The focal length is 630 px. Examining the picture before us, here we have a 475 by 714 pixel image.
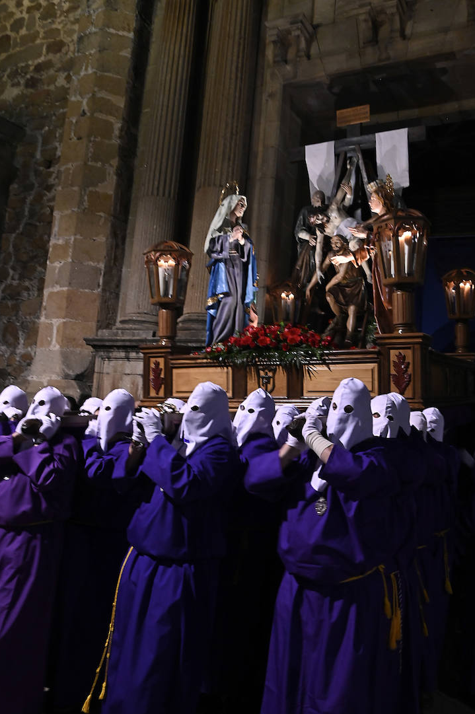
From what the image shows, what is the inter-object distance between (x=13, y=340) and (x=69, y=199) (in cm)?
264

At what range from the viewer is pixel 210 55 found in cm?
993

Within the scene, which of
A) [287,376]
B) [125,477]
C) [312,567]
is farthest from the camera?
[287,376]

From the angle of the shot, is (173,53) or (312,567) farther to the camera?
(173,53)

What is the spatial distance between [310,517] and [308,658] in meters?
0.57

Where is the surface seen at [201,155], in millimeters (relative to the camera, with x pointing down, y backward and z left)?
(-3037, -9490, 535)

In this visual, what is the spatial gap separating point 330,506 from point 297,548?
233 mm

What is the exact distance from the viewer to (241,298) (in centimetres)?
749

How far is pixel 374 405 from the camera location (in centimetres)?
353

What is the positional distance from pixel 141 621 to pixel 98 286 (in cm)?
756

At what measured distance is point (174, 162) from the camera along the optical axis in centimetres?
975

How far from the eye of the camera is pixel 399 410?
337cm

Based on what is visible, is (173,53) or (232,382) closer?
(232,382)

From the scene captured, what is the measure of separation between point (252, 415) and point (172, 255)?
4.61 meters

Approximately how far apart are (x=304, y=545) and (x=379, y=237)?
402cm

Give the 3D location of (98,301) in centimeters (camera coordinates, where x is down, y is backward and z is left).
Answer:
(-86, -981, 214)

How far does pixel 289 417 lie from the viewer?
11.2 feet

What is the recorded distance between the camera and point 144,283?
9307 mm

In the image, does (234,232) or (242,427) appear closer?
(242,427)

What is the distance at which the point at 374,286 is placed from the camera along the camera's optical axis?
6932mm

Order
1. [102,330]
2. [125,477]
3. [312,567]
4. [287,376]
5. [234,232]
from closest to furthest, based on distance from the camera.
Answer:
[312,567] → [125,477] → [287,376] → [234,232] → [102,330]

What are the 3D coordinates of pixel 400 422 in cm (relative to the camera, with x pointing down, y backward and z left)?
(35, -338, -88)

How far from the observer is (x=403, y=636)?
127 inches
